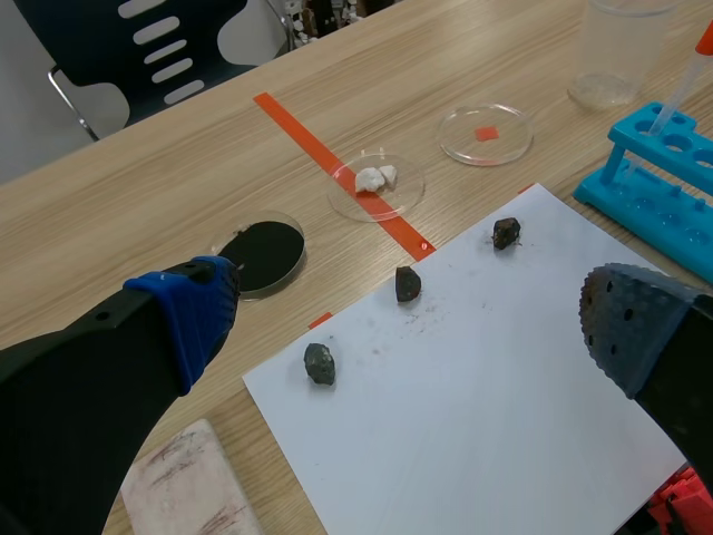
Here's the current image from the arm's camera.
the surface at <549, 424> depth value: 0.271 meters.
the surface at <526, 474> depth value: 0.257 meters.
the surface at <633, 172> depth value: 0.357 meters.
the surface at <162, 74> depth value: 1.058 meters.
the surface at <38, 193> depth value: 0.470 meters.
